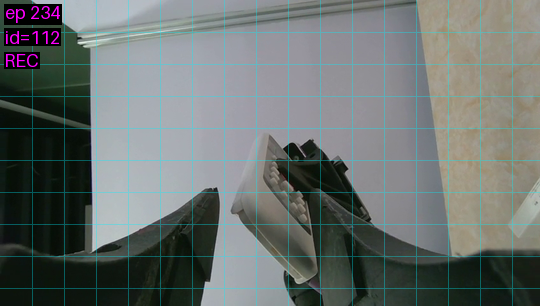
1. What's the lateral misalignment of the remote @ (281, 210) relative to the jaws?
0.4 inches to the right.
